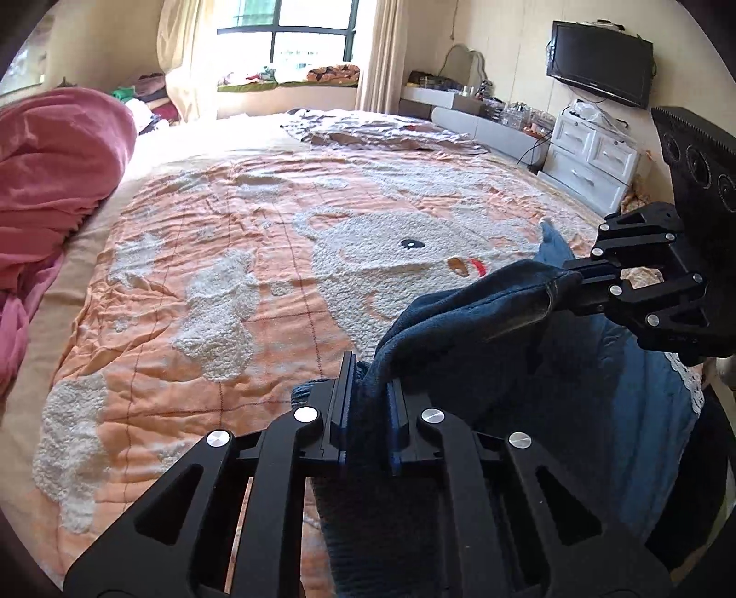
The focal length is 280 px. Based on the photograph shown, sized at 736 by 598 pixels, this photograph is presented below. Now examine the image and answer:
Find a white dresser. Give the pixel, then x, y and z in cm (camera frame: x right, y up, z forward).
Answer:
(593, 161), at (117.1, 68.7, 99.6)

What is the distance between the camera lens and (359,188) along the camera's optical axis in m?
0.485

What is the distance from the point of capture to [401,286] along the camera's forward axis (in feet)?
0.943

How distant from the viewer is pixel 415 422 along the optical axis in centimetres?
7.7

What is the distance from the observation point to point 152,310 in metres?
0.224

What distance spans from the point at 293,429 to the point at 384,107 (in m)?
2.939

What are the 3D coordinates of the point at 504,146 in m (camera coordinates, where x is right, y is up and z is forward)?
(0.892, 0.954, 1.510)

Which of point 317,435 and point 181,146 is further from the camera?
point 181,146

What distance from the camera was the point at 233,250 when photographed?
31.1 centimetres

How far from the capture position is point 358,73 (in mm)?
2181

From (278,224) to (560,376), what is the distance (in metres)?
0.371

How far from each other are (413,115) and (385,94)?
0.356m

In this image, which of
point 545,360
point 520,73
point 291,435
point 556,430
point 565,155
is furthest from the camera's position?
point 520,73

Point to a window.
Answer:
(294, 32)

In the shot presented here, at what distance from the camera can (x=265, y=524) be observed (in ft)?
0.127

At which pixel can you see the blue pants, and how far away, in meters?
(465,317), 0.112 meters

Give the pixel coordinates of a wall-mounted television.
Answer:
[600,62]

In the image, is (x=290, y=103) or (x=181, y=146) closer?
(x=181, y=146)

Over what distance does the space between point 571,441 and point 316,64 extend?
10.330ft

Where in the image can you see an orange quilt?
(183, 221)

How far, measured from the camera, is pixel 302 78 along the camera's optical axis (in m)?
2.113

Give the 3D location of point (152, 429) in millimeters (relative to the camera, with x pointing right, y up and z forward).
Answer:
(-152, -96, 139)
